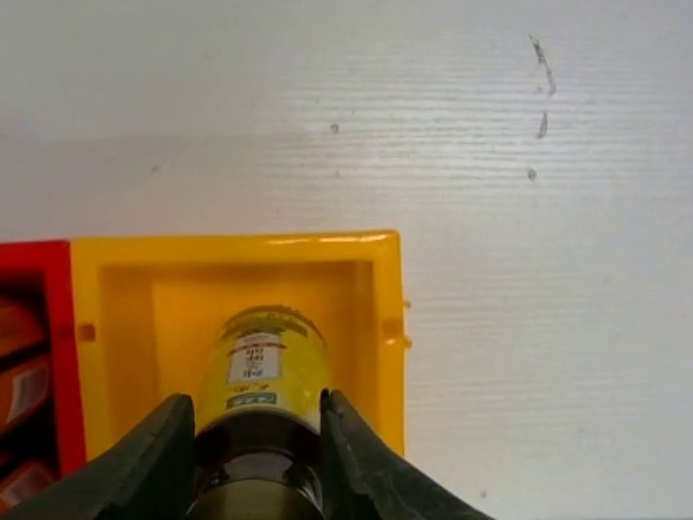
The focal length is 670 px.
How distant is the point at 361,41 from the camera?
313mm

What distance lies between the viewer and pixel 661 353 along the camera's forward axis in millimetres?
323

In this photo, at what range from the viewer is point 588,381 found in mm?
322

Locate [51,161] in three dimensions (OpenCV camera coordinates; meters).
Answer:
(-0.141, -0.047, 0.309)

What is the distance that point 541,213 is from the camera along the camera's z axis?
1.046ft

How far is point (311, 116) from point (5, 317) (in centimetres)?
16.0

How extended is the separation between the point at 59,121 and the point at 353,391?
0.19 metres

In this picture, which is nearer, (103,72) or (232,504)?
(232,504)

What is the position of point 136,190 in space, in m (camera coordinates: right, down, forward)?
(-0.100, -0.033, 0.311)

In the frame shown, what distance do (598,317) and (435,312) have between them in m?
0.08

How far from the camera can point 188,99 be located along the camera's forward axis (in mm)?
311

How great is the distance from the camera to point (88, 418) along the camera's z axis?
232 millimetres

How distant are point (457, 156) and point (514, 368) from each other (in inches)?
4.05

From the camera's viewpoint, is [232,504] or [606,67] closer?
[232,504]

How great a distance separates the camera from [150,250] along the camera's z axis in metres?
0.23

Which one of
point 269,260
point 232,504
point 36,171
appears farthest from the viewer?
point 36,171

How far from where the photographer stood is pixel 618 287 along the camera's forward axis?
321 millimetres

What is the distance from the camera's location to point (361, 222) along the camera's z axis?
315 mm

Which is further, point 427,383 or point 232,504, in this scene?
point 427,383

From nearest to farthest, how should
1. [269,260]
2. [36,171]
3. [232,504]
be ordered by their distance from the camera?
[232,504], [269,260], [36,171]

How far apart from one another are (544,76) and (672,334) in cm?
13.4

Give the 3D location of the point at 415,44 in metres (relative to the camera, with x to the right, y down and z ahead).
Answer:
(0.030, -0.097, 0.314)

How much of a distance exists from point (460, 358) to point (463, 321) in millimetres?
18
